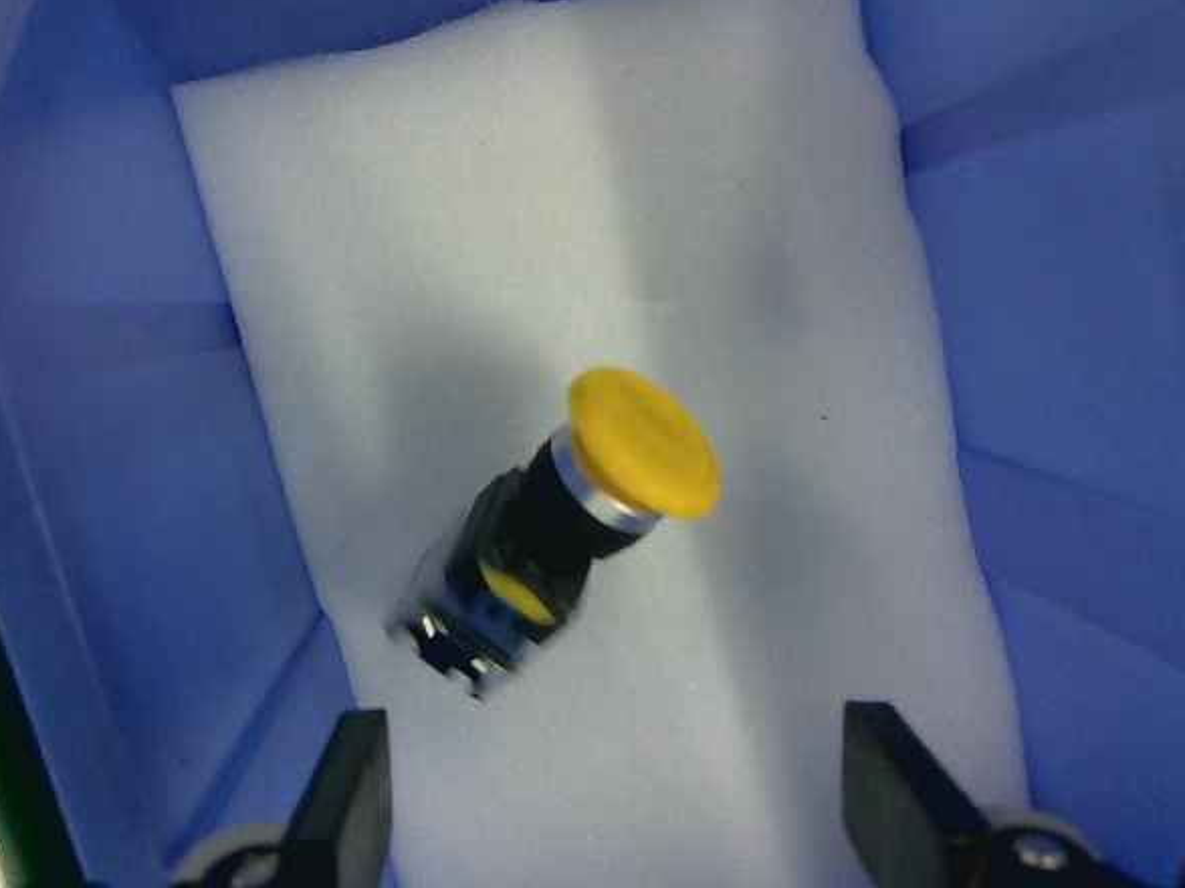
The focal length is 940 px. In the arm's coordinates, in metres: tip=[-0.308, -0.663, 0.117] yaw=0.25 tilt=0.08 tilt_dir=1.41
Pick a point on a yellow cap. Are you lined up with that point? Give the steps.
Yellow cap: pixel (640, 442)
Where the gripper would land: (579, 611)
Gap right in the image ~ 0.009 m
Gap up in the image ~ 0.048 m
Image right, in the arm's axes = (cos(yaw), sin(yaw)) = (cos(0.25), sin(0.25)) = (0.969, 0.247)
Image up, in the arm's axes = (-sin(yaw), cos(yaw)) = (-0.247, 0.969)
Move = gap right * image right + gap up * image up = 0.009 * (0.969, 0.247) + 0.048 * (-0.247, 0.969) = (-0.003, 0.049) m
Target = tip + move = (-0.308, -0.663) + (-0.003, 0.049) = (-0.311, -0.614) m
Distance to move = sqrt((-0.003)**2 + 0.049**2) = 0.049 m
Lined up (within 0.02 m)? 0.049 >= 0.02, so no
